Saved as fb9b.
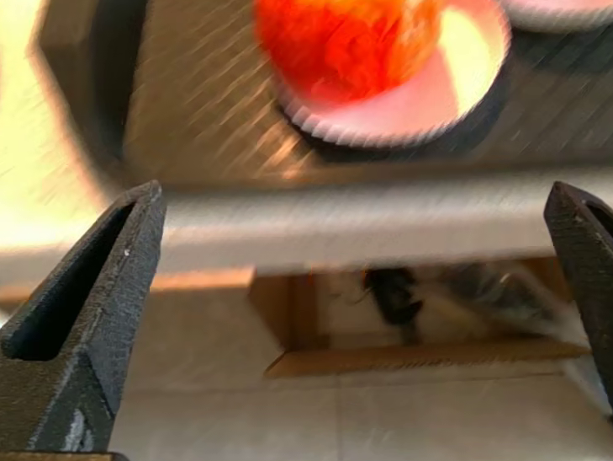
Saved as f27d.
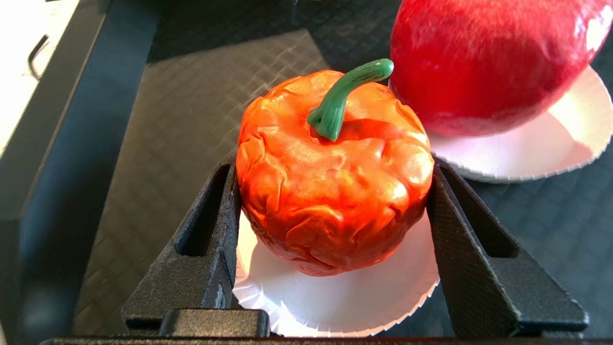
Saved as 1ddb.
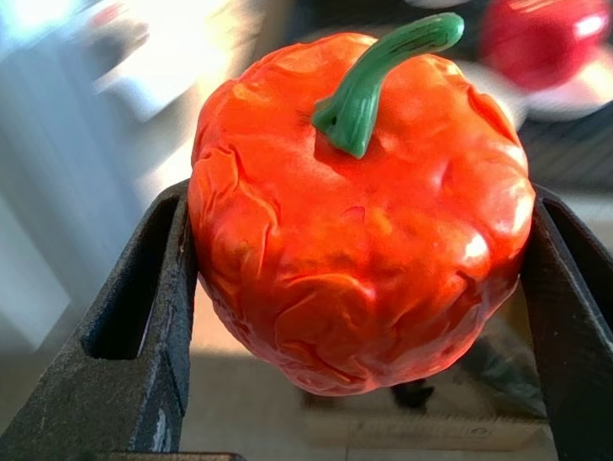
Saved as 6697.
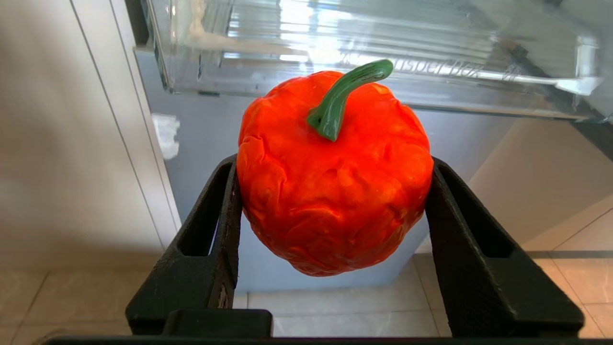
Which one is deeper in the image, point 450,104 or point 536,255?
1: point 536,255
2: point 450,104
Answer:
1
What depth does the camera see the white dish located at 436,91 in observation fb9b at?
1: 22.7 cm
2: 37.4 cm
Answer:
1
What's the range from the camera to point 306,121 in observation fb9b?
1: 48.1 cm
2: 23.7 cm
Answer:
2
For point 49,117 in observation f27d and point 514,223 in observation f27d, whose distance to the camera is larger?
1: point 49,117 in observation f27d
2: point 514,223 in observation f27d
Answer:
1
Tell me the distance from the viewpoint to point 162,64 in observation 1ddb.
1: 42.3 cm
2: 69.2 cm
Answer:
1
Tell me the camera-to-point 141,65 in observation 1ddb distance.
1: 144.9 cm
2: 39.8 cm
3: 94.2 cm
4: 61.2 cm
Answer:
2
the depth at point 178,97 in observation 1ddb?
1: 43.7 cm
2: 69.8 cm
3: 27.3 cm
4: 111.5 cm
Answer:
1
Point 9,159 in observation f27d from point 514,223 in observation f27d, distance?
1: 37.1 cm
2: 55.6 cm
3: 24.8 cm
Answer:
3
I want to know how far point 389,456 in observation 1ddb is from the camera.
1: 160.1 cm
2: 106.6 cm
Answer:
2
